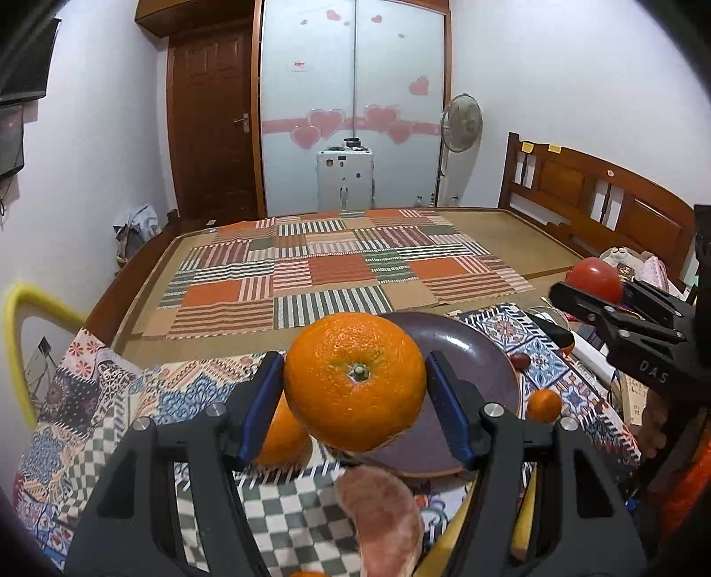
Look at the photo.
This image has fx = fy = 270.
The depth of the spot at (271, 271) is 81.7 cm.
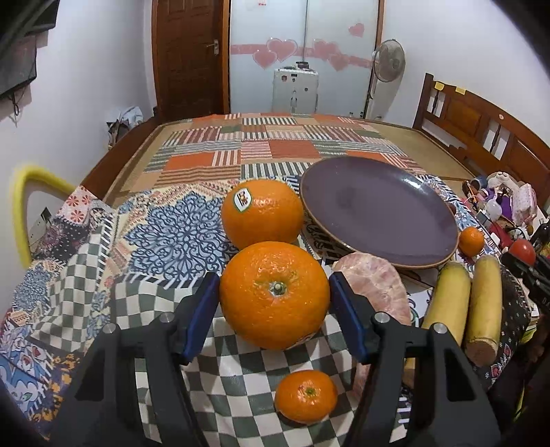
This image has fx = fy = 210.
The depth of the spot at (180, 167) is 65.9 cm.
